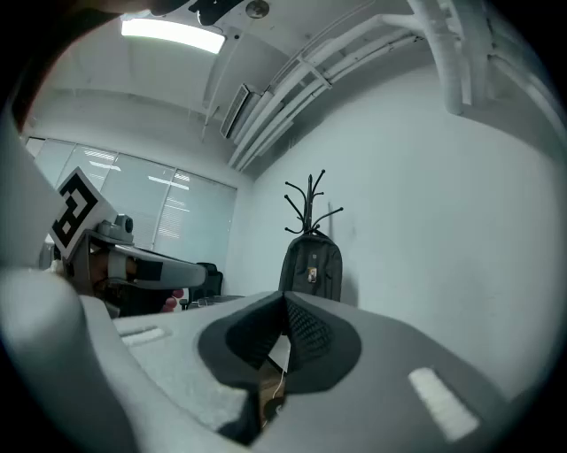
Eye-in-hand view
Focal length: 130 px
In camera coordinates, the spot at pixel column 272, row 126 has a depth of 1.48 m.
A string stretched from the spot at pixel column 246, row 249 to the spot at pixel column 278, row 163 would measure 1.40 m.
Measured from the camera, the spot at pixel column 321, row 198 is 1.09 m away.
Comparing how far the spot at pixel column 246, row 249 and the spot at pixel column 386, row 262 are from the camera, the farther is the spot at pixel column 246, row 249.
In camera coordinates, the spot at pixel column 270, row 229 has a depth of 1.60 m.
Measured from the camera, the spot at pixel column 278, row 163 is 1.88 m away.
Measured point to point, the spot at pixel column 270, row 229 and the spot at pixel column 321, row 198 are 0.75 m apart.
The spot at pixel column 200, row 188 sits 1.94 m from the camera.
